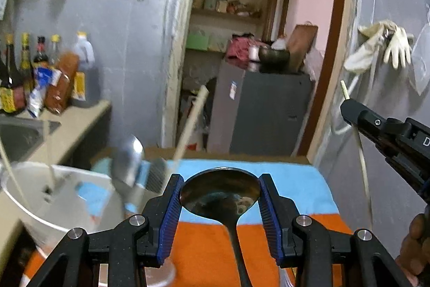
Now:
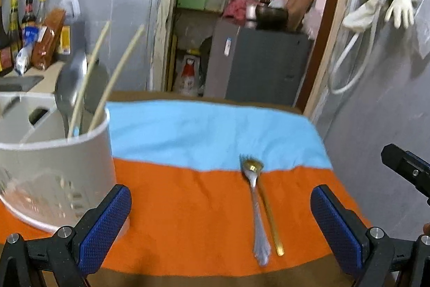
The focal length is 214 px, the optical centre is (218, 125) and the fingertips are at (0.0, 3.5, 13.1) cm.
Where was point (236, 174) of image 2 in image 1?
[259, 228]
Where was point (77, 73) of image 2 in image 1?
[128, 153]
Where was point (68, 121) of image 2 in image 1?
[126, 200]
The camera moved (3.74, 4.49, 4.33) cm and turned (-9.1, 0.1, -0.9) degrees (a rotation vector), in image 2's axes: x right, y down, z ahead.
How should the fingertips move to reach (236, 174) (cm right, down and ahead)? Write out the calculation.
In image 1: (259, 228)
Lens distortion: too large to triangulate
Estimated depth ≈ 29.6 cm
Right of the camera ≈ 2.4 cm
Down from the camera ≈ 6.9 cm
From the fingertips = (right, down, depth) - fingertips = (2.4, 6.9, 29.6) - (0.0, 3.5, 13.1) = (2.4, 3.4, 16.5) cm
Between the fingers? no
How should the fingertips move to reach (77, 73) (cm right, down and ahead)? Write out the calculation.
In image 1: (128, 153)
Lens distortion: too large to triangulate
Estimated depth ≈ 15.0 cm
Right of the camera ≈ -12.1 cm
Down from the camera ≈ -4.4 cm
From the fingertips = (right, down, depth) - fingertips = (-12.1, -4.4, 15.0) - (0.0, 3.5, 13.1) = (-12.1, -7.9, 1.9) cm
Between the fingers? no
